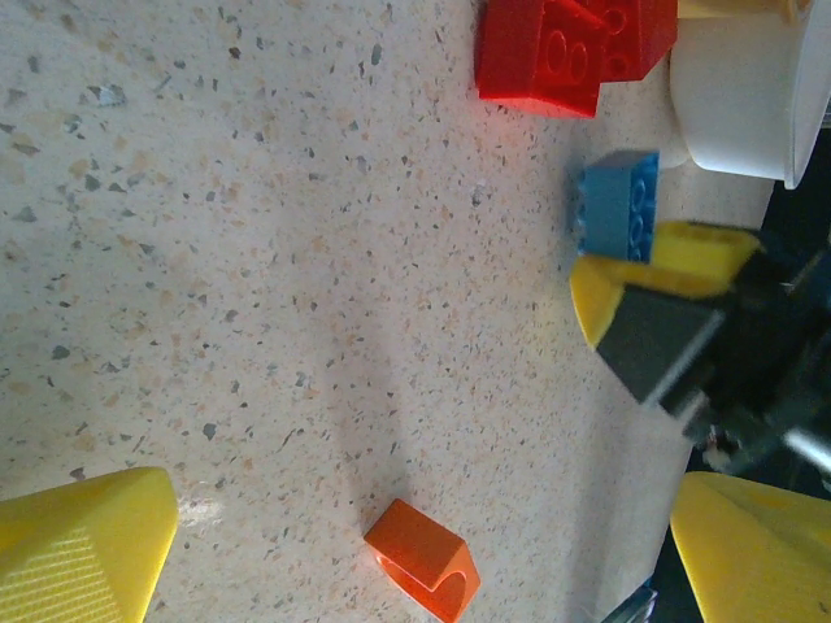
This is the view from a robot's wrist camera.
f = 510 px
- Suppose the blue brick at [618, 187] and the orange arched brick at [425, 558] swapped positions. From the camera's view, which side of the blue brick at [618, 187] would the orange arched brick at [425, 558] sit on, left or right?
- right
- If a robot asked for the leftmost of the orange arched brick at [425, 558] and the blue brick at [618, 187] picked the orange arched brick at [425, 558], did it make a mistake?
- no
